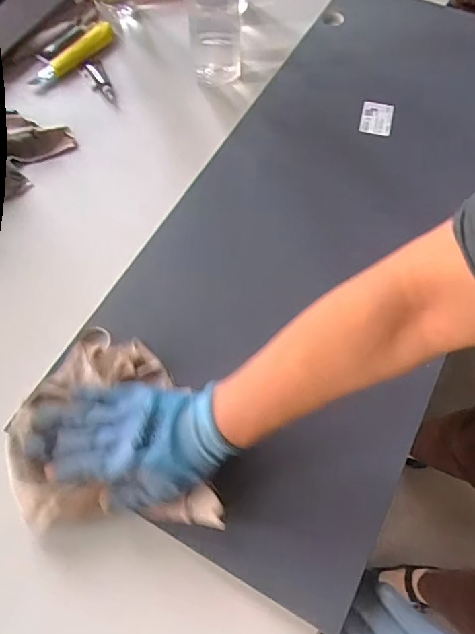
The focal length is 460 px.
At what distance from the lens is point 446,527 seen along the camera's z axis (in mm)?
1185

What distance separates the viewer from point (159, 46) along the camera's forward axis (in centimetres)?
75.4

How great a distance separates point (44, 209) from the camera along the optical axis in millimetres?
671

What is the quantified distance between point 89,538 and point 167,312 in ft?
1.119

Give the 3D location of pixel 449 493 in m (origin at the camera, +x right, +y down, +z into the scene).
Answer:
(0.539, 0.449, 1.178)

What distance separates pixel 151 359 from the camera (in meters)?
0.488

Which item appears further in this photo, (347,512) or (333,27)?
(333,27)

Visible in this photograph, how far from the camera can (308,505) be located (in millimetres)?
436

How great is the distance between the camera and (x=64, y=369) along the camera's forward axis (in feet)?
1.600

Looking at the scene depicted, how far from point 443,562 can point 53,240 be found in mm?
1195

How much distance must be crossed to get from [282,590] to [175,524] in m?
0.110

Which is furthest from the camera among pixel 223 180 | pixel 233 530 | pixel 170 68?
pixel 170 68

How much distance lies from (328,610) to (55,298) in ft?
1.848

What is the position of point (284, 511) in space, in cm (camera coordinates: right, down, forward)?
(4.5, 18.2, 43.5)

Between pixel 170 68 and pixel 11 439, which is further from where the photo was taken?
pixel 170 68

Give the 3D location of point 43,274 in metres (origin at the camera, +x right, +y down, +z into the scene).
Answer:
(-0.297, -0.064, 0.710)

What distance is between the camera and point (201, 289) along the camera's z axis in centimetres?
69.6

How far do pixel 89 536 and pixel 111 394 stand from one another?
0.133 m

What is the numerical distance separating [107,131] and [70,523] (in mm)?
524

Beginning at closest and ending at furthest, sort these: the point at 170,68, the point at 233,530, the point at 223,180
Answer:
the point at 233,530 → the point at 223,180 → the point at 170,68

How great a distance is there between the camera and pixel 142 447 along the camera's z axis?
16.05 inches

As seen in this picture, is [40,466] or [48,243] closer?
[40,466]

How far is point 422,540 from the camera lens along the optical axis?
120.1 cm
